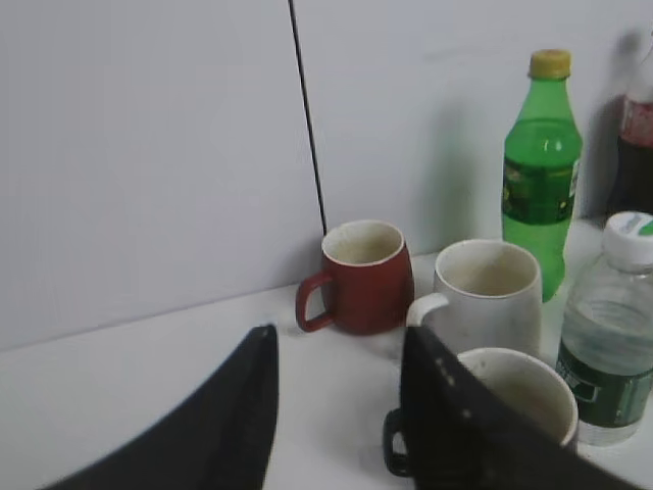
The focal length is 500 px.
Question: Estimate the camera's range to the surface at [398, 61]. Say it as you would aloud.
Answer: four hundred seventy-one millimetres

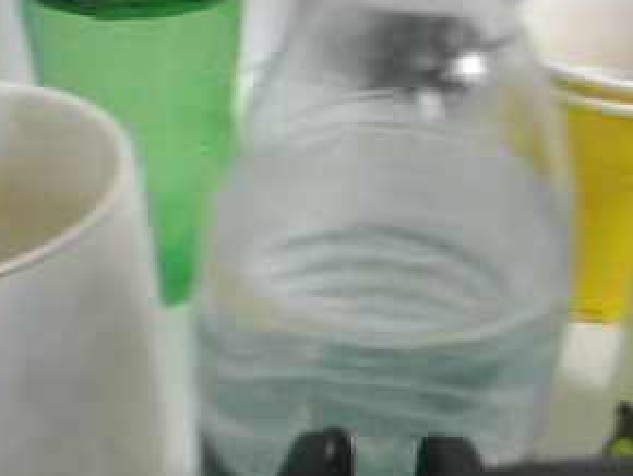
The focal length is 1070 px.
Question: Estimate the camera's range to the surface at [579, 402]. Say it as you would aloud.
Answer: two hundred eighty-six millimetres

